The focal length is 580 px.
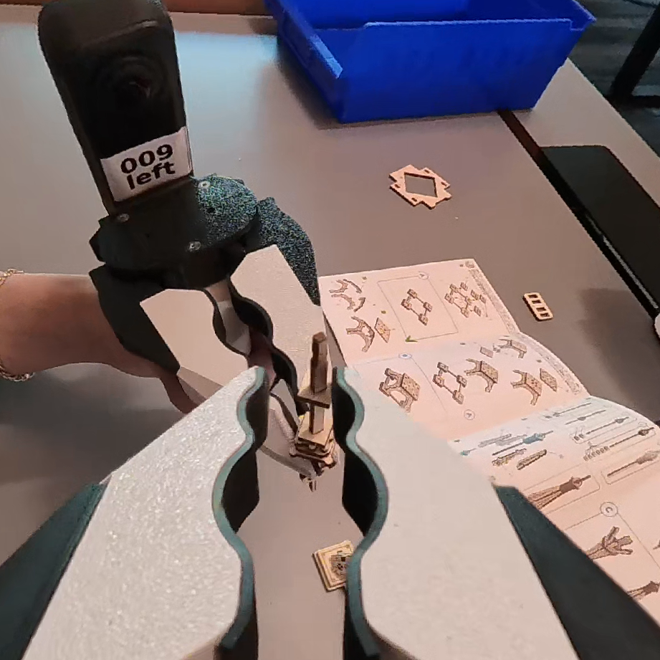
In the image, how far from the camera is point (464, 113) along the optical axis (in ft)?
2.376

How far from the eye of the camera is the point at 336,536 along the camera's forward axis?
0.350 m

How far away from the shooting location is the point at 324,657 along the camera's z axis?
300 mm

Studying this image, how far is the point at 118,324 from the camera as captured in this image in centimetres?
22.9

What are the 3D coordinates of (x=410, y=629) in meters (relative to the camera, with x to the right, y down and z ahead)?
(0.010, 0.037, 0.066)

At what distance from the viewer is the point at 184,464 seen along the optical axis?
94mm

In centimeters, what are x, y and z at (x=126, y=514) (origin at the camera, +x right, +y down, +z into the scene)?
(-3.1, 2.9, 8.3)

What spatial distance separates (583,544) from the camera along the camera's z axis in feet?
1.135

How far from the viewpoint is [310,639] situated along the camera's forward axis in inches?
11.98

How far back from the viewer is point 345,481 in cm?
10.6

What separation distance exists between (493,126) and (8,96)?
0.511 meters

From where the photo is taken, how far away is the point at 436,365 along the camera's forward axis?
453 millimetres

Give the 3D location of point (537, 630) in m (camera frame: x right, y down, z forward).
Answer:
(0.025, 0.037, 0.067)
